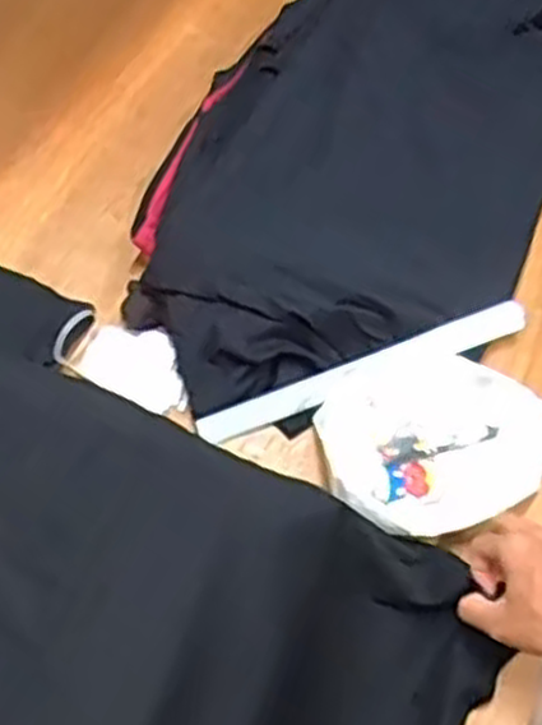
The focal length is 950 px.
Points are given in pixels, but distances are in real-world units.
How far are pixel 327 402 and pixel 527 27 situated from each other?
0.565 m

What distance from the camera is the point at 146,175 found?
104.3 cm

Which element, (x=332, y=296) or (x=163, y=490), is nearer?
(x=163, y=490)

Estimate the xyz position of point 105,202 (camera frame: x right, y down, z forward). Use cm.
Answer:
(-17.9, -17.3, 101.8)

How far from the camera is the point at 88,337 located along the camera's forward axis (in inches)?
37.05

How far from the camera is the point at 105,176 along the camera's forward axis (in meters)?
1.034

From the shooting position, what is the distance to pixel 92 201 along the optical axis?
101.9cm

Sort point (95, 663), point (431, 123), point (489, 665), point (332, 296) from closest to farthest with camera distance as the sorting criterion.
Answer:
1. point (95, 663)
2. point (489, 665)
3. point (332, 296)
4. point (431, 123)

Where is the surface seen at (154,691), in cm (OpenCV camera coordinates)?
(-8.4, 23.6, 71.5)

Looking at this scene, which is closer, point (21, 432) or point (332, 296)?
point (21, 432)

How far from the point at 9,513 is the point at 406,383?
1.233ft

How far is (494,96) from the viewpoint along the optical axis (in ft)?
3.561

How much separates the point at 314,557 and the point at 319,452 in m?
0.135

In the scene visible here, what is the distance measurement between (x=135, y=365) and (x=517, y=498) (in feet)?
1.235

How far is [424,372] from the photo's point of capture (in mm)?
903

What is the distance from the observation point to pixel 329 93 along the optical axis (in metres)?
1.032

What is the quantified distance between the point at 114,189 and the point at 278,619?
50.5 cm

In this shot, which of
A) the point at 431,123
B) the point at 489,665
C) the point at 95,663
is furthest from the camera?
the point at 431,123

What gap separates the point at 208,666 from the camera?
728 mm

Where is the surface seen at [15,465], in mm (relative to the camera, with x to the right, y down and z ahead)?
(-198, 79, 752)

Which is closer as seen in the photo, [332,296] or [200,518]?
[200,518]

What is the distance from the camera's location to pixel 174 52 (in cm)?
114.5

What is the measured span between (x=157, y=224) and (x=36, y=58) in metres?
0.313
